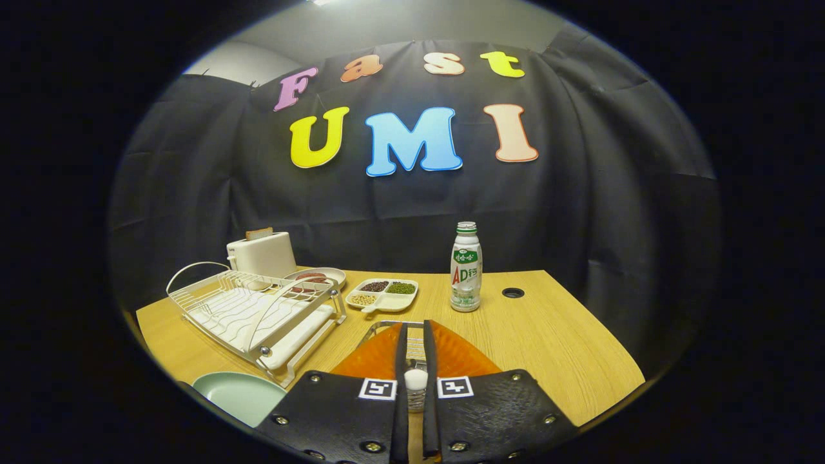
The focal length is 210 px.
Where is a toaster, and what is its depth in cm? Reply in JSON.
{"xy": [260, 254], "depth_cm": 47.5}
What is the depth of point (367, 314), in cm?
39.9
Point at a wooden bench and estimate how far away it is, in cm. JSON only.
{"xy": [554, 348], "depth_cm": 23.1}
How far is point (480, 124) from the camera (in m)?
0.643
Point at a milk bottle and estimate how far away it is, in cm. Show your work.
Position in the image: (465, 266)
Edge pixels: (450, 266), (482, 266)
Apparent size = 482 − 450 = 32 px
True size ≈ 5.9 cm
Distance from the camera = focal length × true size ÷ apparent size = 210 × 5.9 ÷ 32 = 38.7 cm
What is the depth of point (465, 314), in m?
0.390
